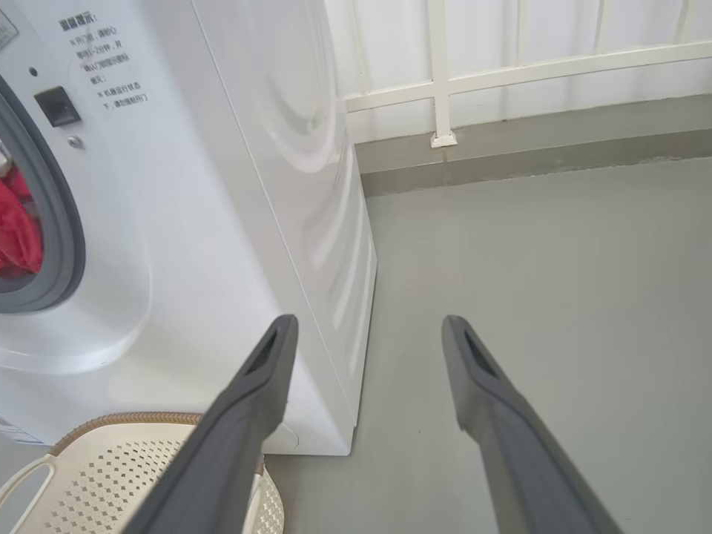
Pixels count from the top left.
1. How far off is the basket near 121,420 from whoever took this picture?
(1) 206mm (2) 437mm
(2)
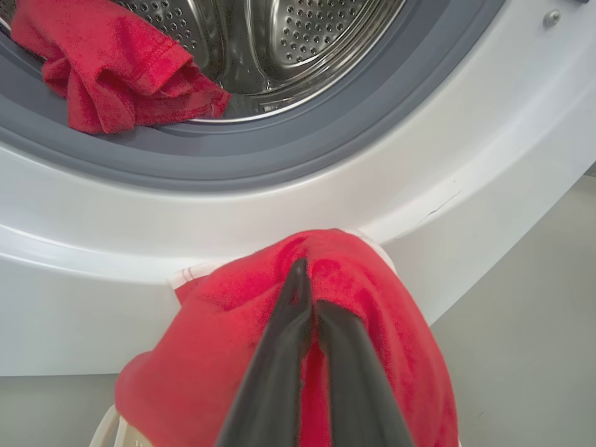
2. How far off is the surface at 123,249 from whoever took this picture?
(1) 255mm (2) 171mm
(1)
